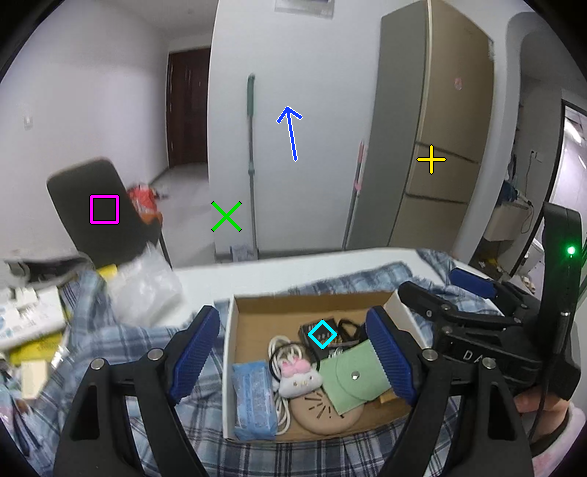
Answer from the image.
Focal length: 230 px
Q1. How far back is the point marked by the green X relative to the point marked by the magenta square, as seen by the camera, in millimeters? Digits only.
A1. 764

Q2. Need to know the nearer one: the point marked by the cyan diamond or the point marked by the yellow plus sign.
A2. point marked by the cyan diamond

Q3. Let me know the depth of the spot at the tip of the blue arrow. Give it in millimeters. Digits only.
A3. 1048

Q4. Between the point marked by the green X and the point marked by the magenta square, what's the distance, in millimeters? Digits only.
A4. 808

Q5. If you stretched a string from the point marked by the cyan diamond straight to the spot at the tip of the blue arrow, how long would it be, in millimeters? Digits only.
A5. 1164

